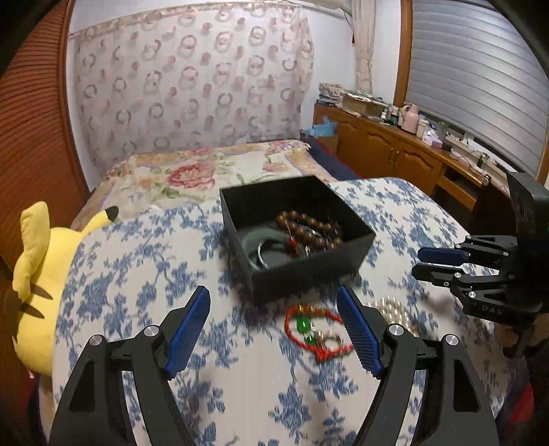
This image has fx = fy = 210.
Pixel (251, 312) has a depth from the camera of 186 mm.
The nearer to the camera, of pixel (258, 191) and pixel (347, 74), is pixel (258, 191).
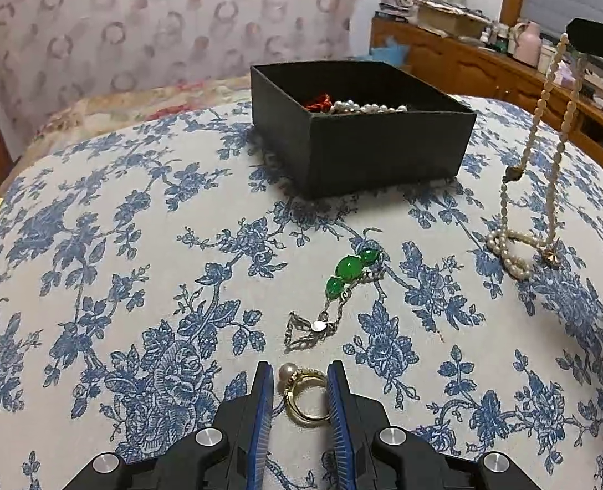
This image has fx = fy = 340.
Pixel (135, 44) has a depth from the camera of 1530 mm.
The nearer to the camera, of pixel (381, 462) and pixel (83, 256), is pixel (381, 462).
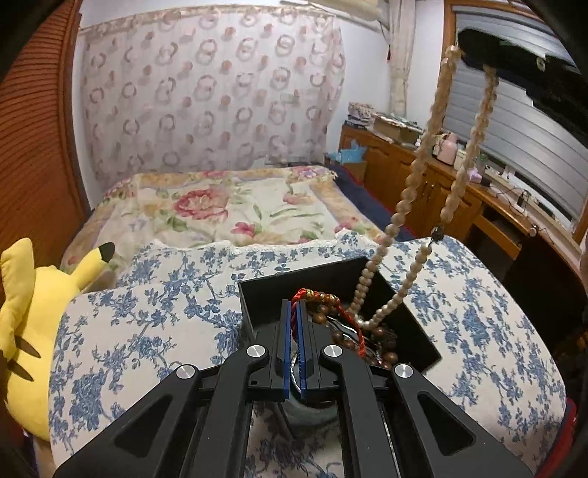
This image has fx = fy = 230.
Pixel (297, 159) has a depth from the camera of 2023 mm.
The nearer to the camera, of pixel (443, 166) and pixel (205, 245), is pixel (205, 245).
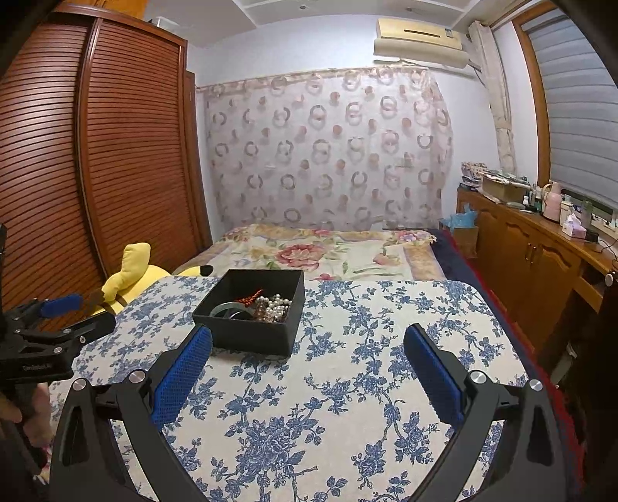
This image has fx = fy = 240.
Pixel (506, 204) has a depth from the camera of 1169 mm.
The nearer to the camera, of pixel (424, 99) and pixel (282, 367), is pixel (282, 367).
